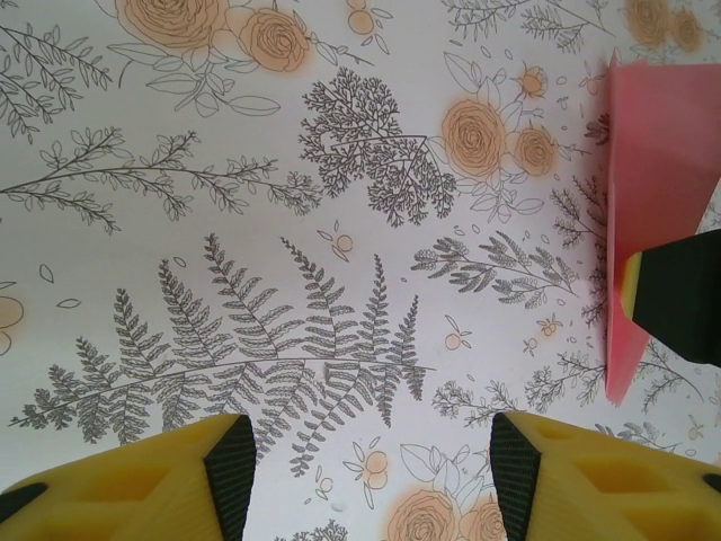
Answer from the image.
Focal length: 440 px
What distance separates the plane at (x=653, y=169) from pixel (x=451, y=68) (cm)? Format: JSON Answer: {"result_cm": 14.2}
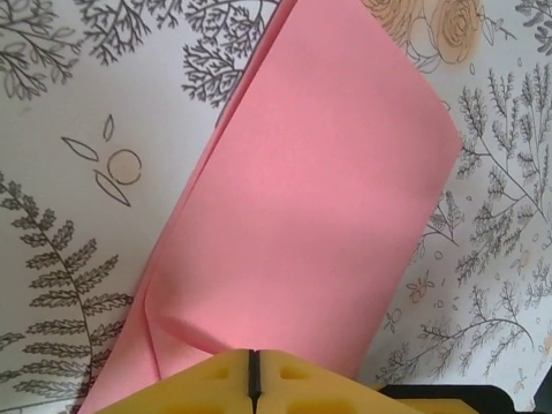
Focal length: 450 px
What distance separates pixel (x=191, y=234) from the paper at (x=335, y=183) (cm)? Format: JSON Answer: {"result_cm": 4.8}
